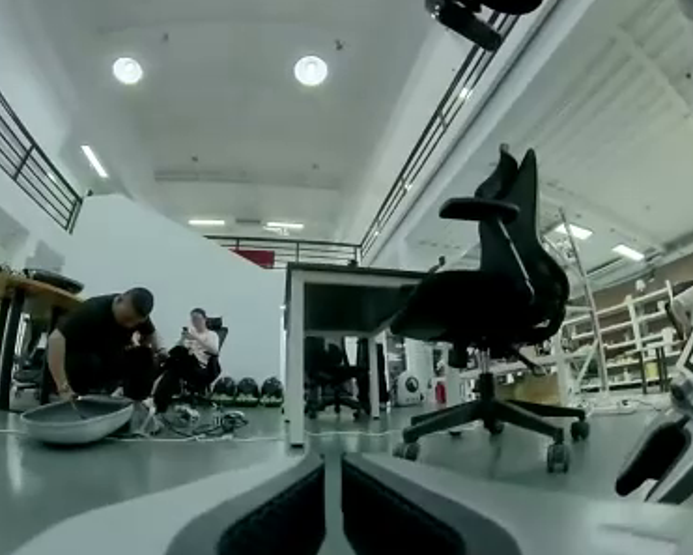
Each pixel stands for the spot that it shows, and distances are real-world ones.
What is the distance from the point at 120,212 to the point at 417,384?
218.94 inches

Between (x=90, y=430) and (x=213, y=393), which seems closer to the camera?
(x=90, y=430)

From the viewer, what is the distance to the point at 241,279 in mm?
4380

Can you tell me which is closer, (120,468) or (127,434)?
(120,468)

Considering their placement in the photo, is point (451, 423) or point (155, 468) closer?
point (155, 468)

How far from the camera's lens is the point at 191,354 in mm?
2546

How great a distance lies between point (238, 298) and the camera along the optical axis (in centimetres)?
422.9

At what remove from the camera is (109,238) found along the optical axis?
3930 mm

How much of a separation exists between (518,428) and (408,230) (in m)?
3.270

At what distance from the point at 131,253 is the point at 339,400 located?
412.1 cm

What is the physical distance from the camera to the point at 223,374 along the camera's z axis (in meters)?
3.630

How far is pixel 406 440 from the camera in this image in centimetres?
69.7

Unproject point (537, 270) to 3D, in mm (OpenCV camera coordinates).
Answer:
(604, -38, 820)

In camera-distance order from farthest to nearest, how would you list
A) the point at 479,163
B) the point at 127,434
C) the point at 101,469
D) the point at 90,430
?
the point at 479,163 → the point at 127,434 → the point at 90,430 → the point at 101,469

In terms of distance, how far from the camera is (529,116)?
211.0 centimetres

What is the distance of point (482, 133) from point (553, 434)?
2.598 meters

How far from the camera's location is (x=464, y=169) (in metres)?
2.752

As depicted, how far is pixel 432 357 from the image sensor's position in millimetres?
3359

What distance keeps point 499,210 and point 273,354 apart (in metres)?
3.856

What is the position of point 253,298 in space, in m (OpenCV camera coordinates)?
(-1.477, 0.304, 4.311)

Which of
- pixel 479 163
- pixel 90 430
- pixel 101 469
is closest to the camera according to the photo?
pixel 101 469

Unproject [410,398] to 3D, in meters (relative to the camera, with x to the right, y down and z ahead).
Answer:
(0.742, 1.365, 2.991)

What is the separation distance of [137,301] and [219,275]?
316.5cm
